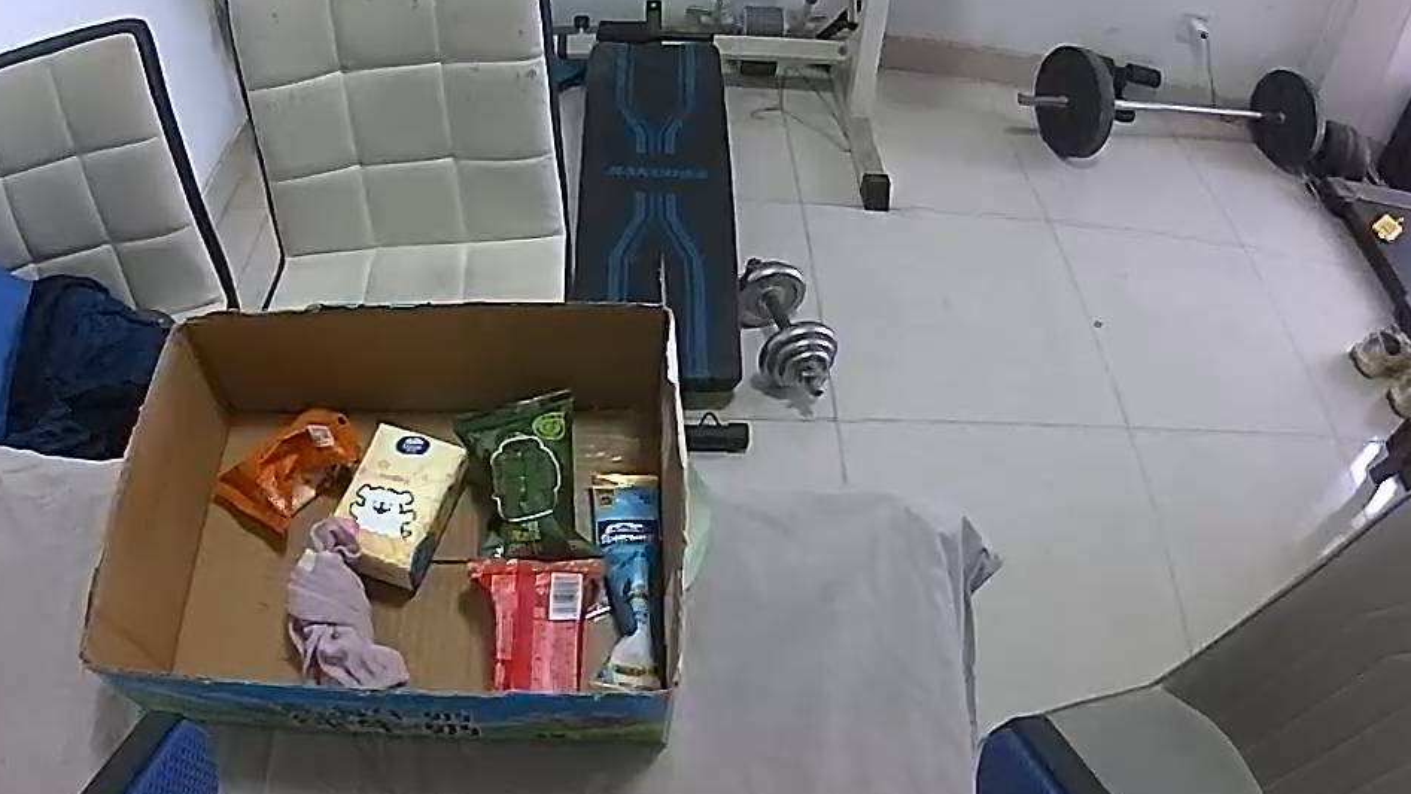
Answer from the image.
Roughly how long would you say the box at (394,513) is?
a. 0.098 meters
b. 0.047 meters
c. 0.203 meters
a

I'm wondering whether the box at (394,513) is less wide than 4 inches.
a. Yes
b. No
a

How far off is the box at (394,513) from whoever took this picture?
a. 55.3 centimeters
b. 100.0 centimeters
a

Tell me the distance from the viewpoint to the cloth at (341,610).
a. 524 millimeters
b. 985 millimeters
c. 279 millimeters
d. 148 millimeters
a

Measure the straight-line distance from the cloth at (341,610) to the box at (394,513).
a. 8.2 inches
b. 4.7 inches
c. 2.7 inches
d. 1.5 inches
c

